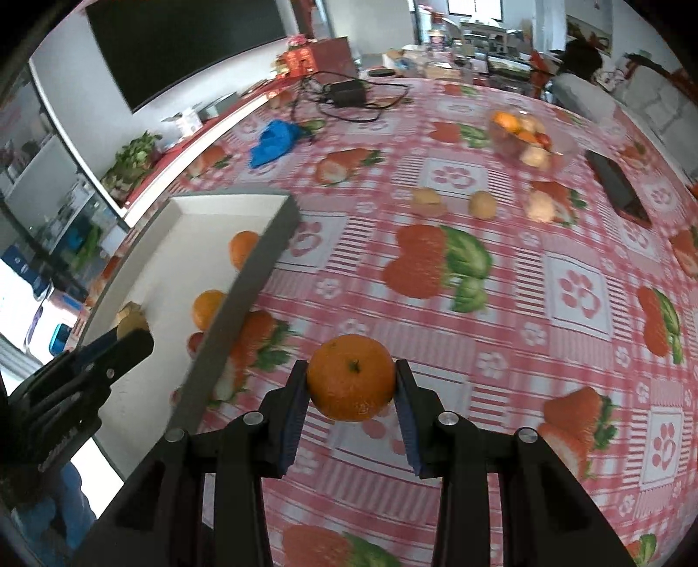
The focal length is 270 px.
Along the viewing axis, pixel (x=268, y=85) lies beyond pixel (x=248, y=317) by 59 inches.
Seen from the camera, pixel (x=265, y=131) lies at a depth of 15 inches.
Looking through the camera, pixel (x=387, y=145) is about 12 inches away.
